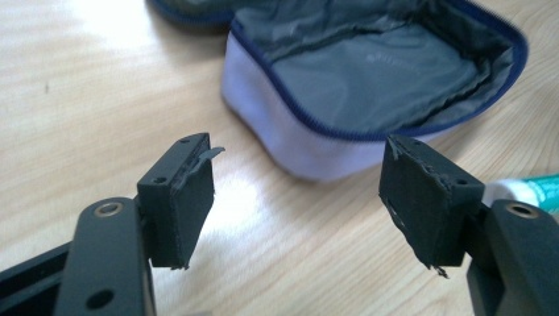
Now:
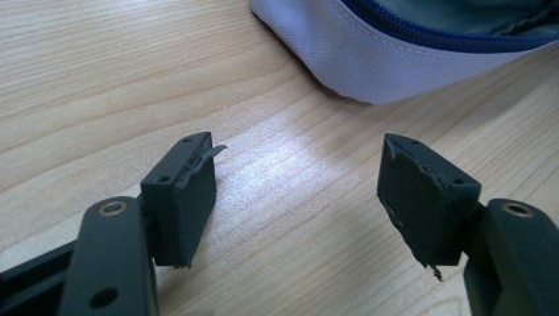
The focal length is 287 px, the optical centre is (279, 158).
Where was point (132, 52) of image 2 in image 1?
[119, 143]
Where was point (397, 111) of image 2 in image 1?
[347, 179]
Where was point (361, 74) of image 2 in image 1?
[308, 159]
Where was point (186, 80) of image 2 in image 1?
hidden
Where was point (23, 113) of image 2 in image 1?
[27, 208]
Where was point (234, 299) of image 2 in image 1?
out of view
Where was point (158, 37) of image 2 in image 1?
[142, 128]
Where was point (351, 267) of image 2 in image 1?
out of view
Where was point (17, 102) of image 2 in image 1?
[23, 197]
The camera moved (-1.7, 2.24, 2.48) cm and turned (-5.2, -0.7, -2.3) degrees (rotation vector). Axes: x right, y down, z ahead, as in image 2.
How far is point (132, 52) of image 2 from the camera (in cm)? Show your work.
Match in image 1: (119, 143)
Lens distortion: small
Corrected for the turn = (119, 143) rotated by (5.2, 0.7, 2.3) degrees = (123, 110)
Disparity in y = 110 - 52 = 58 px
Pixels from centre = 110 - 158 = -48 px
Depth = (focal length * move down - pixels from centre * move ahead) / disparity = (287 * 2.24 - (-48) * 2.48) / 58 = (642.88 - (-119.04)) / 58 = 761.92 / 58 = 13.1 cm
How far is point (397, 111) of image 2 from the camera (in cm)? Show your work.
Match in image 1: (347, 179)
Lens distortion: small
Corrected for the turn = (347, 179) rotated by (5.2, 0.7, 2.3) degrees = (350, 156)
Disparity in x = 350 - 397 = -47 px
Pixels from centre = 350 - 279 = 71 px
Depth = (focal length * move right - pixels from centre * move ahead) / disparity = (287 * (-1.7) - 71 * 2.48) / (-47) = (-487.9 - 176.08) / (-47) = -663.98 / (-47) = 14.1 cm
